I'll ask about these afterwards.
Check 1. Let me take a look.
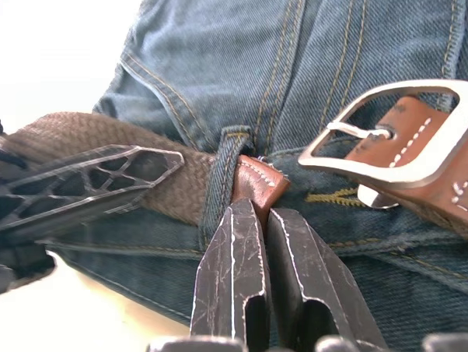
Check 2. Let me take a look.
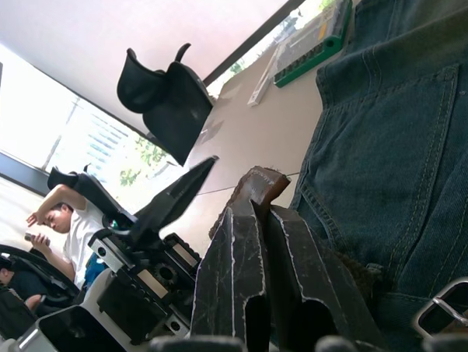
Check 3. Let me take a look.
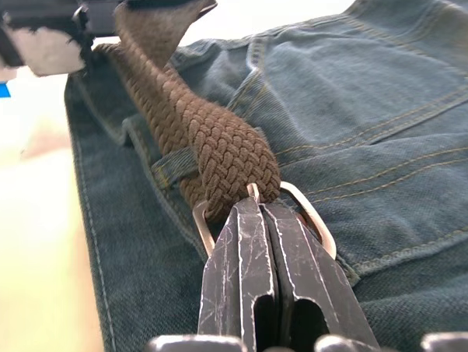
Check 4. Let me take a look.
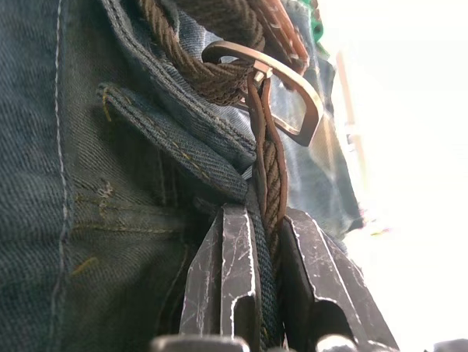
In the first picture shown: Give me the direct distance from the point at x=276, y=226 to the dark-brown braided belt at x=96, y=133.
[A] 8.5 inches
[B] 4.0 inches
B

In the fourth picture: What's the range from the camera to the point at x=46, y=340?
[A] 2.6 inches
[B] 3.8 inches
A

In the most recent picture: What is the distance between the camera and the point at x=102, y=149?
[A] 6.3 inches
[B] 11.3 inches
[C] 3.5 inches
C

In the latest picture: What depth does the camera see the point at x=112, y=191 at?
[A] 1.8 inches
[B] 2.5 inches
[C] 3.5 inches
C

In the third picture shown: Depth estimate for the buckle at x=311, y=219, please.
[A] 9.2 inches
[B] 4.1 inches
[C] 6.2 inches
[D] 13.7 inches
B

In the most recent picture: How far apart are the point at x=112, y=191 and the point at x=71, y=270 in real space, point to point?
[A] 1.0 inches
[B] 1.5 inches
A

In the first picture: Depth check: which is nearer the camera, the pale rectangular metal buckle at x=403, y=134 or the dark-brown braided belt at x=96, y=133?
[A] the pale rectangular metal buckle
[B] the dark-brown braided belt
A

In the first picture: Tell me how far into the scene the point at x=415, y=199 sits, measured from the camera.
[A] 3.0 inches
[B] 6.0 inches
A

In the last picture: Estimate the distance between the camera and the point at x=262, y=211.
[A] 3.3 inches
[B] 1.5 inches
A

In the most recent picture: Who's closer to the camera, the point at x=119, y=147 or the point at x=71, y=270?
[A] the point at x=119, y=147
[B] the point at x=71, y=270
B

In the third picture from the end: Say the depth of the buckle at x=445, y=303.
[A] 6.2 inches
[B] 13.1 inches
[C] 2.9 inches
A

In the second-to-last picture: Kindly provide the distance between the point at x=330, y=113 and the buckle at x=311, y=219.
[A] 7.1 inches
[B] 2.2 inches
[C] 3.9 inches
C

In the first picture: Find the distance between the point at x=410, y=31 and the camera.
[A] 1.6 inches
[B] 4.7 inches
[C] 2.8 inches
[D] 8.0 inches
B

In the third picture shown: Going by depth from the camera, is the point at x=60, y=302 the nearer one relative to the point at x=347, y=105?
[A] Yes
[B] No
A

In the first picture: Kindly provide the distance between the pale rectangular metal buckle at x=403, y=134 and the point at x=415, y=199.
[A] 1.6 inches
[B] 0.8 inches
B

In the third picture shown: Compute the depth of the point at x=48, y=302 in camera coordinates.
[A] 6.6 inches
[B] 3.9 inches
B

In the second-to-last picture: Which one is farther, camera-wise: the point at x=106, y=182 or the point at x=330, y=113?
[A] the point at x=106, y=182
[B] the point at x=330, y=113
B

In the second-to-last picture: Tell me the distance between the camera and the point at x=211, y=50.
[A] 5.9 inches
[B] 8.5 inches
B

